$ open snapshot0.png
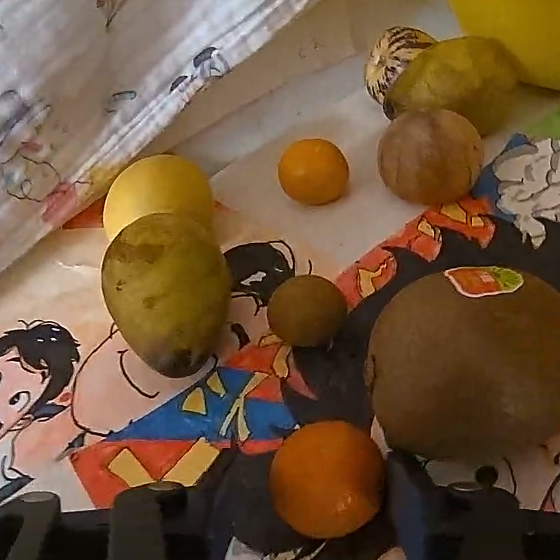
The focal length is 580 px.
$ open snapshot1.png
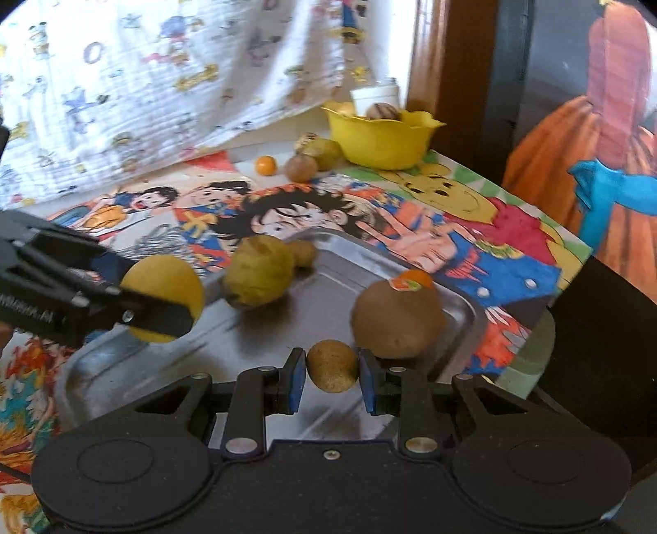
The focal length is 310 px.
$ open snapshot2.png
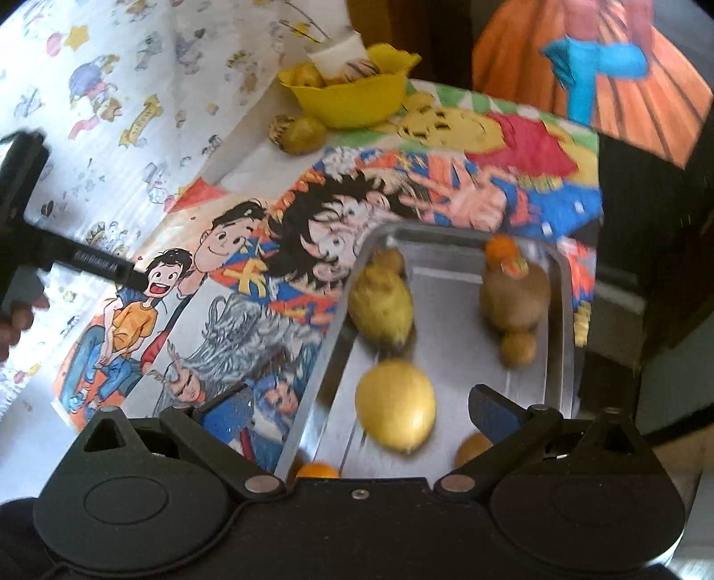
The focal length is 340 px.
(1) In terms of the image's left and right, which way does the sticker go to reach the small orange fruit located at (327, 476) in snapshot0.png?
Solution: left
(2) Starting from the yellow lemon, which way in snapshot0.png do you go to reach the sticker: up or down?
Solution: down
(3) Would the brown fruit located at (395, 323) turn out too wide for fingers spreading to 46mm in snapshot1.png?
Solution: yes
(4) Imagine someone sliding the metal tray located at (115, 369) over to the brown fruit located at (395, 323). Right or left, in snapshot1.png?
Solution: right
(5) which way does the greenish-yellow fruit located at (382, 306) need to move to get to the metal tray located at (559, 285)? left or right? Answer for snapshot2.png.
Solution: right
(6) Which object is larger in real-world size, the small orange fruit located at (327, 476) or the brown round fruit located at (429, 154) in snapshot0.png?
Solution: the brown round fruit
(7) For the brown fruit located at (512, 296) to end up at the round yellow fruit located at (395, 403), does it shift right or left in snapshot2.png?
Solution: left
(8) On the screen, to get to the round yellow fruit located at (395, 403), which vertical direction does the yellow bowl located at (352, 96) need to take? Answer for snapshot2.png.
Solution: down
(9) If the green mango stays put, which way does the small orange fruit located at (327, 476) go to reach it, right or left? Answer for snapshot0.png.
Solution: left
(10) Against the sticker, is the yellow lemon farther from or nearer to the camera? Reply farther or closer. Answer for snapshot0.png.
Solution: farther
